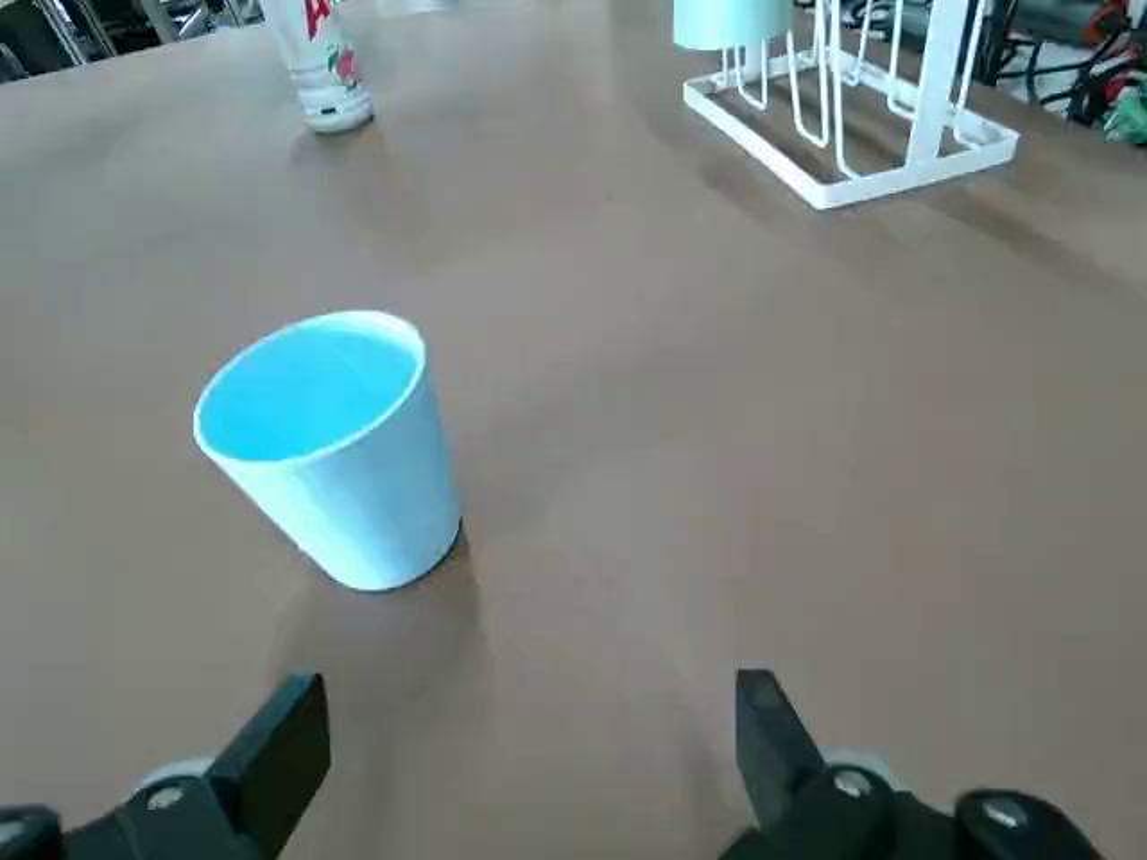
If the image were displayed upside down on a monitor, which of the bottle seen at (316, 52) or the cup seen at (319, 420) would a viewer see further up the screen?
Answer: the cup
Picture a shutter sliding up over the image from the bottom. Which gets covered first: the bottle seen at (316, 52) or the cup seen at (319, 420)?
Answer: the cup
